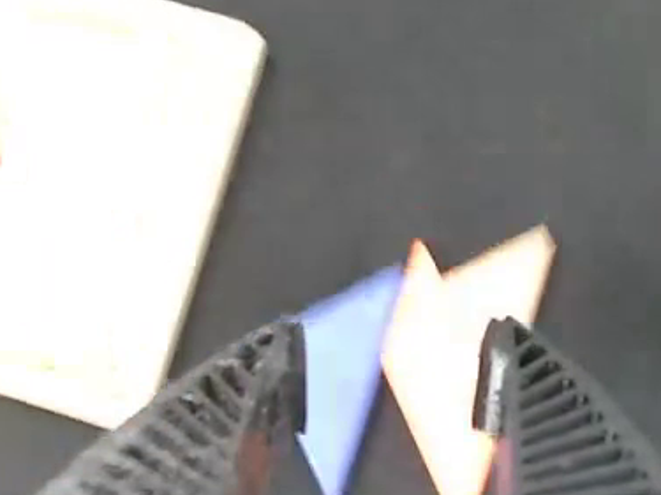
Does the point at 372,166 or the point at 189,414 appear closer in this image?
the point at 189,414

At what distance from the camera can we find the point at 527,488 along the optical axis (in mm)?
92

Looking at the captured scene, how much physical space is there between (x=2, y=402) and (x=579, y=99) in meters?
0.187

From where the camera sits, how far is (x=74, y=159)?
9.22 inches

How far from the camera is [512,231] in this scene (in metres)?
0.231

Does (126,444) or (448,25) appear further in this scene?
(448,25)

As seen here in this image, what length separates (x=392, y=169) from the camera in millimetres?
234

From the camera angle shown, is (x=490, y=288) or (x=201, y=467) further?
(x=490, y=288)

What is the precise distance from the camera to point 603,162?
0.234 meters

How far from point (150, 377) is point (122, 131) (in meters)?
0.072

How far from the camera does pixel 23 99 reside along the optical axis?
23.7cm

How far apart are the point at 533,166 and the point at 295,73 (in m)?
0.076

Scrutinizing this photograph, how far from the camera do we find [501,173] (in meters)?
0.234

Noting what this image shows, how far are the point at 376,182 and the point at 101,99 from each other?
0.276 ft

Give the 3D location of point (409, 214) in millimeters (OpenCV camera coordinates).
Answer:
(23, -10, 232)

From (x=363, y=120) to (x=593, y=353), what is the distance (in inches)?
3.71

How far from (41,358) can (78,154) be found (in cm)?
5.9

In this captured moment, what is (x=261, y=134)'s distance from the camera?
0.236 meters

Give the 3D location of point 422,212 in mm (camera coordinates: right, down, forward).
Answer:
(27, -10, 232)

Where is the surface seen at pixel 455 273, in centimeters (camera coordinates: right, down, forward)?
(3.5, 0.7, 22.5)

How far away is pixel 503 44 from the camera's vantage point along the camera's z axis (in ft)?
0.784
